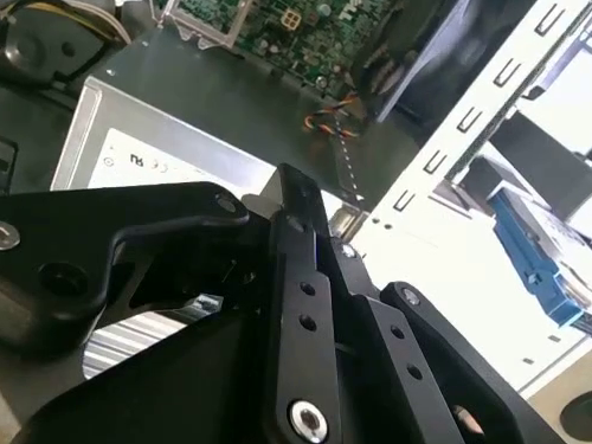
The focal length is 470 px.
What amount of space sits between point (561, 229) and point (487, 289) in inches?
4.52

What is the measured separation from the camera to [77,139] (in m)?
0.21

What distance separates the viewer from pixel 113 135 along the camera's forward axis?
208 millimetres

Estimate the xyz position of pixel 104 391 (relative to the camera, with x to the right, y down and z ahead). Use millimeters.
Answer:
(-25, 22, 61)

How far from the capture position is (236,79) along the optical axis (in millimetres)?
288

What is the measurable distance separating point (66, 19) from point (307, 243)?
30.2 cm

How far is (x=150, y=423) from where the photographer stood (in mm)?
60

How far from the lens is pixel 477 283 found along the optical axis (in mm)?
470

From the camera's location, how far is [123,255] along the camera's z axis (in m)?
0.09

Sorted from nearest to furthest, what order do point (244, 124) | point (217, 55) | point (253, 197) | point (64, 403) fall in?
point (64, 403)
point (253, 197)
point (244, 124)
point (217, 55)

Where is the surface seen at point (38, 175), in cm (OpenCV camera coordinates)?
(-14.8, -2.6, 26.1)

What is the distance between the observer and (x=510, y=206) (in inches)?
13.89

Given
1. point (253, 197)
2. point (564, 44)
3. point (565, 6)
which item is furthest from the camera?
point (564, 44)

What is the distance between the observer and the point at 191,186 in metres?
0.11

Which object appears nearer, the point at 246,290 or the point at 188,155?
the point at 246,290

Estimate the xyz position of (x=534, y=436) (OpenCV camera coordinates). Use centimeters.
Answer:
(4.2, 3.8, 8.5)

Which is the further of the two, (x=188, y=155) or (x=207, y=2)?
(x=207, y=2)

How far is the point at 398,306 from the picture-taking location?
112 mm

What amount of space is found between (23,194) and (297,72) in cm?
28.0

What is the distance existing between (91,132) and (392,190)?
0.452 ft

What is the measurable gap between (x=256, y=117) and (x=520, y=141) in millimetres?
194

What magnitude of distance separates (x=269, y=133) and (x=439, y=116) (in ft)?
0.29
